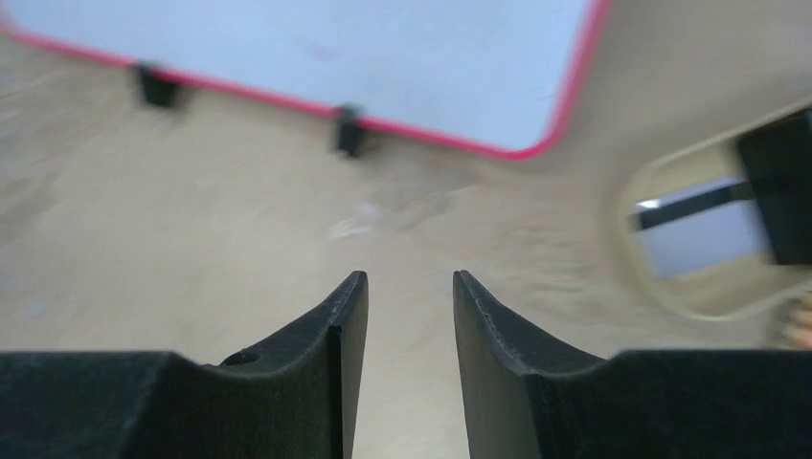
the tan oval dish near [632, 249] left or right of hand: right
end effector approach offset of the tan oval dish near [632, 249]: 9.0 cm
